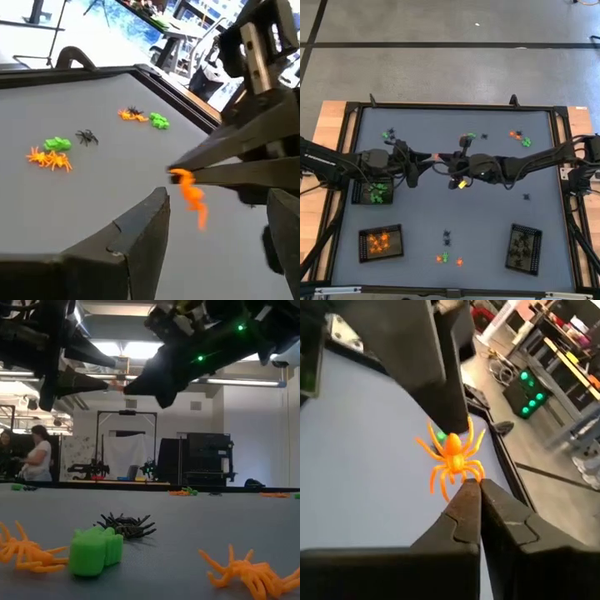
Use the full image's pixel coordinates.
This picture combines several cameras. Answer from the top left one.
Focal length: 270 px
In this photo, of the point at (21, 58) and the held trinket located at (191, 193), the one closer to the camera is the held trinket located at (191, 193).
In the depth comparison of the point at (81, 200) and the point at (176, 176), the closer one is the point at (176, 176).
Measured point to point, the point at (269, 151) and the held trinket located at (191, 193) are 0.056 meters apart.
